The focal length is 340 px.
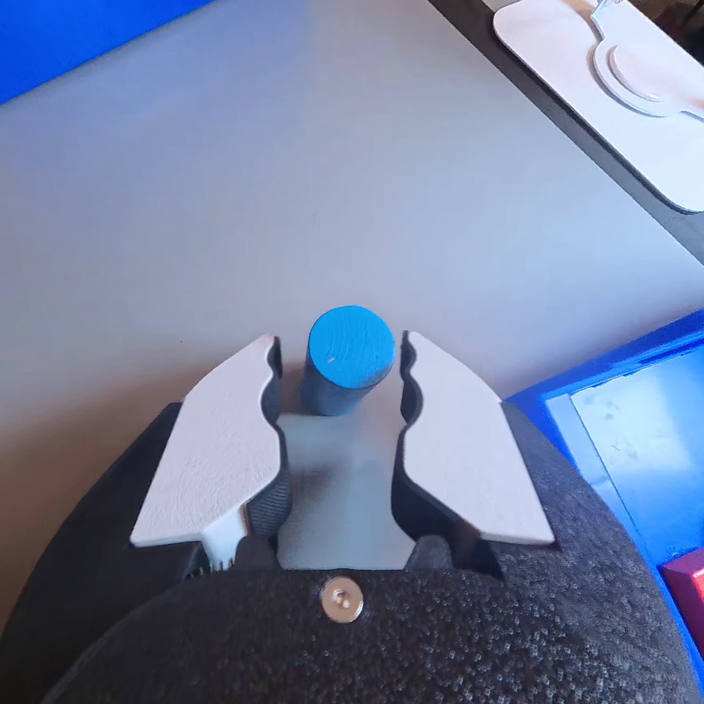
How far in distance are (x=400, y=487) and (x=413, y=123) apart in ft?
0.821

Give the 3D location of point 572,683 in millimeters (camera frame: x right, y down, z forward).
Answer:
(27, 40, 42)

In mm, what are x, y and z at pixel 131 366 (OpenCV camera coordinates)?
(-102, 7, 155)

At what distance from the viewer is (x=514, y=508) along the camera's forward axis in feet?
0.216

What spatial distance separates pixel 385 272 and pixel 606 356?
0.116m

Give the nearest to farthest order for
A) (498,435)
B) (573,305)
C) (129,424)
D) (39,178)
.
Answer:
(498,435) < (129,424) < (39,178) < (573,305)

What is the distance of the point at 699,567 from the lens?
160 mm

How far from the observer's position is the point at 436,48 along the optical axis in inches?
10.55

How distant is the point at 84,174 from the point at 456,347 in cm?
22.0

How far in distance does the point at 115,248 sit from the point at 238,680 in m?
0.192

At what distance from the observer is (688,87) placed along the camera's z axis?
298 mm

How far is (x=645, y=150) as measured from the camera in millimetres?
268

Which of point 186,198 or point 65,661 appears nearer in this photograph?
point 65,661

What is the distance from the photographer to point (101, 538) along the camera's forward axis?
5.9 cm

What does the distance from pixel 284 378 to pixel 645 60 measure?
1.294ft

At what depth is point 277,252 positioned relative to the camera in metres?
0.188

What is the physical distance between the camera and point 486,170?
237 mm

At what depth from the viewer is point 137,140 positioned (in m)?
0.193

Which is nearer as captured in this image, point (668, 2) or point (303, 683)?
point (303, 683)

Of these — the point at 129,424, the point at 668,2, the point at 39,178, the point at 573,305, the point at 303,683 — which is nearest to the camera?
the point at 303,683

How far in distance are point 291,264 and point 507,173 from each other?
0.167 metres

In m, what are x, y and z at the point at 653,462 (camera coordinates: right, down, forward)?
(0.162, 0.060, 0.188)

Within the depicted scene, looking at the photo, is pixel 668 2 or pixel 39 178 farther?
pixel 668 2
